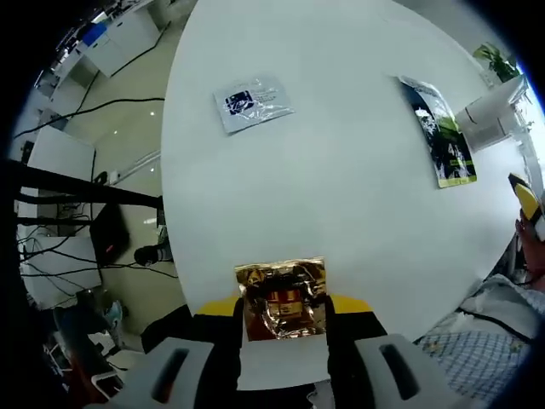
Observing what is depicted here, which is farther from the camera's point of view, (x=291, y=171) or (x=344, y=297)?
(x=291, y=171)

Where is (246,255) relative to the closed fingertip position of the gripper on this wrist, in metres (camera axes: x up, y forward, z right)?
(0.020, 0.008, -0.023)

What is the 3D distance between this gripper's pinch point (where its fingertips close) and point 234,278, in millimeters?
34

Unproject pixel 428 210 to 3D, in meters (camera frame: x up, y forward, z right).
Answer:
(0.005, 0.136, 0.150)

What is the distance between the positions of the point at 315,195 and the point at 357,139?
0.066 m

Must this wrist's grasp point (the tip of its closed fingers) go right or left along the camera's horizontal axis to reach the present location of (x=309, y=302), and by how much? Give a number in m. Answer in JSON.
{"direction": "right", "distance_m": 0.022}

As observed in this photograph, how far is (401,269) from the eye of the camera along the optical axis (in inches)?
5.24

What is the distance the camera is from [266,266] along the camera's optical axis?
0.375ft

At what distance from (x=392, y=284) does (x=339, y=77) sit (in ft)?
0.695

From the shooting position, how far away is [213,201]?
0.441 ft

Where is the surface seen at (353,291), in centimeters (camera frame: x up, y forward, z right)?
(-6.4, 13.2, 6.1)

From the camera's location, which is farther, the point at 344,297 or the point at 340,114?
the point at 340,114

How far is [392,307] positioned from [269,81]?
249mm

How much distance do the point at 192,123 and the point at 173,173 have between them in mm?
51

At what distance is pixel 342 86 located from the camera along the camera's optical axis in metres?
0.142

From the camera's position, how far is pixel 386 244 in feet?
0.440

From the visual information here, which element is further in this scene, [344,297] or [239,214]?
[239,214]

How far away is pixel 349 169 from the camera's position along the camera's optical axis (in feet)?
0.449

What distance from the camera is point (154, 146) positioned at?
860 mm

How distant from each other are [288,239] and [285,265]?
0.025m

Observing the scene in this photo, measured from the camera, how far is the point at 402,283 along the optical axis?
13.2 centimetres

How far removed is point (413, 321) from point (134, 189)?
4.283 ft

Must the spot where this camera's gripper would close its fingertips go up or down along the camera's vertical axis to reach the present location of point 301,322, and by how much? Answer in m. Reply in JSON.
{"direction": "down", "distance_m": 0.026}

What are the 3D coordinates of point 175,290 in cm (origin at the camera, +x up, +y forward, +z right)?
(-41.3, 79.5, -56.9)

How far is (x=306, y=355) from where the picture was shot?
0.418 feet
